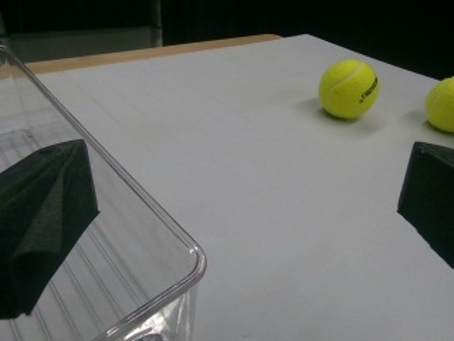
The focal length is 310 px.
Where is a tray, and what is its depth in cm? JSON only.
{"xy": [121, 293], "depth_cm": 16.5}
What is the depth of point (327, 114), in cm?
38.0
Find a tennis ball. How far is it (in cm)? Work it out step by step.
Pixel: (348, 87)
Edge pixels: (327, 109), (369, 67)
Size in pixels = sqrt((369 - 327)^2 + (109 - 67)^2) = 59 px
True size ≈ 6.3 cm
Depth = focal length * true size / size in pixels = 310 * 6.3 / 59 = 33.1 cm
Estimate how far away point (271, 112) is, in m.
0.36
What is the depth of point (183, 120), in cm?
32.5
